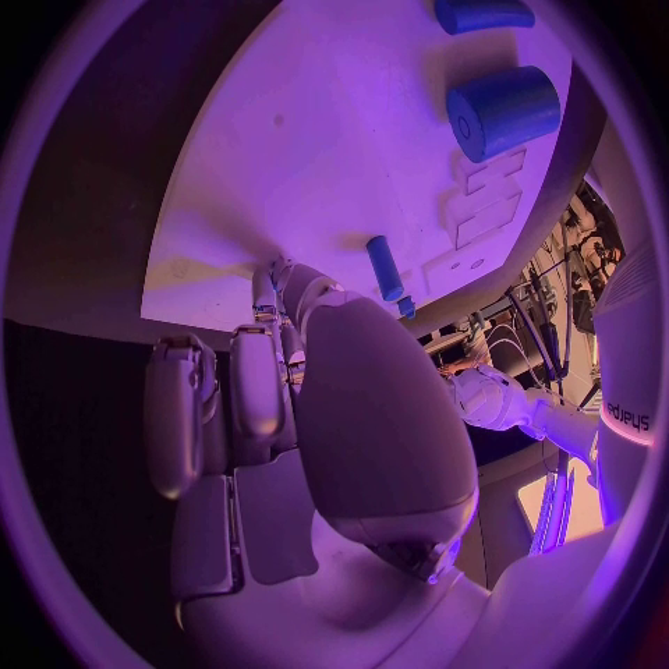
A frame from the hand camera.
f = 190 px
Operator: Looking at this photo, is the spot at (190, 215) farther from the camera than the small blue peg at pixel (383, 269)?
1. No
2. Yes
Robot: 1
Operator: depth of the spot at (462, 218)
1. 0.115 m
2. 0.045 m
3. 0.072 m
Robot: 1
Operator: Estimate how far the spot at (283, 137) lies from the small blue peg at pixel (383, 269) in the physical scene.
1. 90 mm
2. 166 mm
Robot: 1
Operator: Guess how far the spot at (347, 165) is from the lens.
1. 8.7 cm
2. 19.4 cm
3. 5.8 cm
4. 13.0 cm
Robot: 1
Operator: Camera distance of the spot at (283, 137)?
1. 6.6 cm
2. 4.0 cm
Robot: 1
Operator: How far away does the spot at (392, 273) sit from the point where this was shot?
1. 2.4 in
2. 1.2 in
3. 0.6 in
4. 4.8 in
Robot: 4
